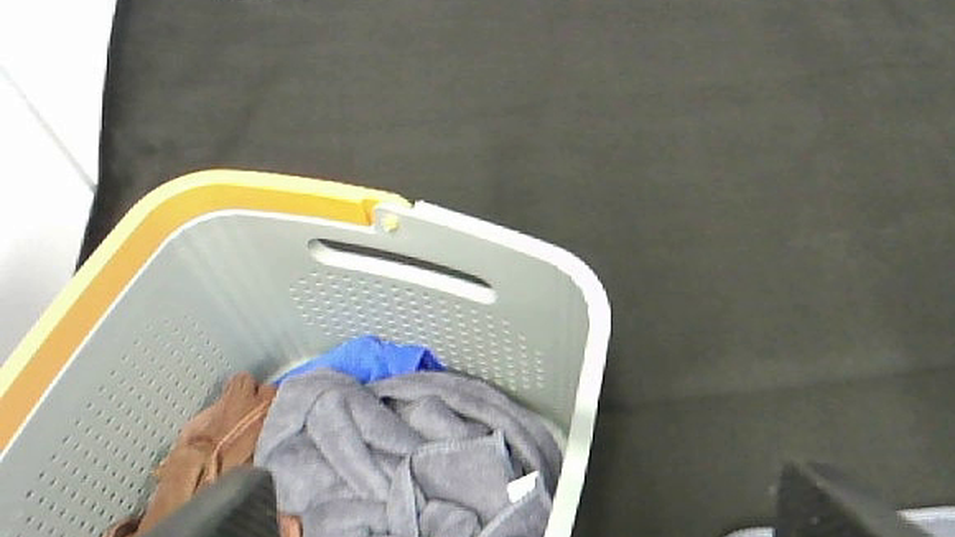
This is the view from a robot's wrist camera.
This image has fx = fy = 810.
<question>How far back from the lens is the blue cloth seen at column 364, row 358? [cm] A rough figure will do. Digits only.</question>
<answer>54</answer>
